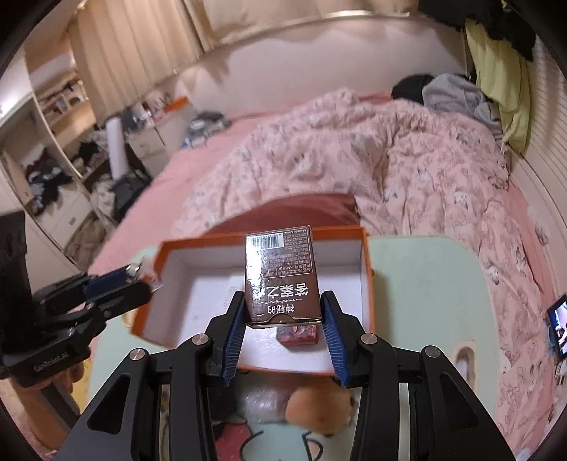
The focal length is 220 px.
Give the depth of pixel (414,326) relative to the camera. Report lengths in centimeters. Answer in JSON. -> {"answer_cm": 18.4}
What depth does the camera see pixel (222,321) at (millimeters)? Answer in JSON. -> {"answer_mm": 90}
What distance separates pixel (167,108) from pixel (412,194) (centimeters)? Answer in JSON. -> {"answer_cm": 155.9}
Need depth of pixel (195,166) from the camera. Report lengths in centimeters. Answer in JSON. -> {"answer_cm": 105.5}
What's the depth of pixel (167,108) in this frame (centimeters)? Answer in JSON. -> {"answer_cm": 116.6}
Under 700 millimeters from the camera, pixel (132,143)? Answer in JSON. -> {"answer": false}
